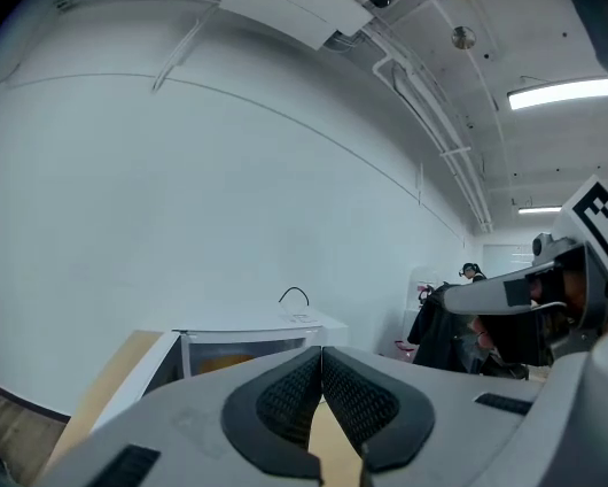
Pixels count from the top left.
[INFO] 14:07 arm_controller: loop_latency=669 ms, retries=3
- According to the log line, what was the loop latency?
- The loop latency was 669 ms.
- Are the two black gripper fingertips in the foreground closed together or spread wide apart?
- Closed together
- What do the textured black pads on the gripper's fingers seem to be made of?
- They seem to be made of rubber or a similar soft plastic.
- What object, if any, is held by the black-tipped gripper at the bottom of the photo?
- Nothing
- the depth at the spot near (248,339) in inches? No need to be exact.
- 13 in
